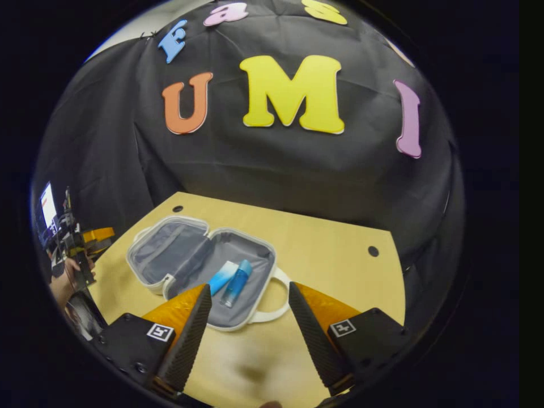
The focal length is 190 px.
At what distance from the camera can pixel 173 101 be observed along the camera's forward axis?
551 mm

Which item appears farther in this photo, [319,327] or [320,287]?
[320,287]

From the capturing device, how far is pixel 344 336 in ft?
0.181

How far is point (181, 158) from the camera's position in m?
0.697

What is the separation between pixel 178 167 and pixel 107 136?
402 mm

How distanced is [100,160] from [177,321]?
0.937 meters

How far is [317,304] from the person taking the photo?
96mm

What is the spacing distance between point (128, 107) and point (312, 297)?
2.977ft

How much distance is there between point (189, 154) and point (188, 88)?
0.326m

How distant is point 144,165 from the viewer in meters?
0.664

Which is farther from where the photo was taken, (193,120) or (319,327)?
(193,120)

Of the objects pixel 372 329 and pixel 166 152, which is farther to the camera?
pixel 166 152

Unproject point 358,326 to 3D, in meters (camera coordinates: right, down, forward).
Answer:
(0.044, 0.062, 0.062)

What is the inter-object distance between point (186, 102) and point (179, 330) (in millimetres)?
783

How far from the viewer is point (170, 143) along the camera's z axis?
0.647 meters

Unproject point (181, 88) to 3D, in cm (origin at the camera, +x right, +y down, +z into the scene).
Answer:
(-32.1, -53.0, 52.8)

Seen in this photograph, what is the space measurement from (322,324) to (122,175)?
0.935 meters

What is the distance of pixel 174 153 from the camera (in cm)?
67.8

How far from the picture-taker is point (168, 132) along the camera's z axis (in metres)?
0.623

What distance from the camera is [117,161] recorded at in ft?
1.977

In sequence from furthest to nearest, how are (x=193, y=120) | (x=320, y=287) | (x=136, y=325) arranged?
(x=193, y=120) → (x=320, y=287) → (x=136, y=325)

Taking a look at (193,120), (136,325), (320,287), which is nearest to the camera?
(136,325)

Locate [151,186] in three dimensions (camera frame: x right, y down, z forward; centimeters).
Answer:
(-55.0, -10.6, 72.7)
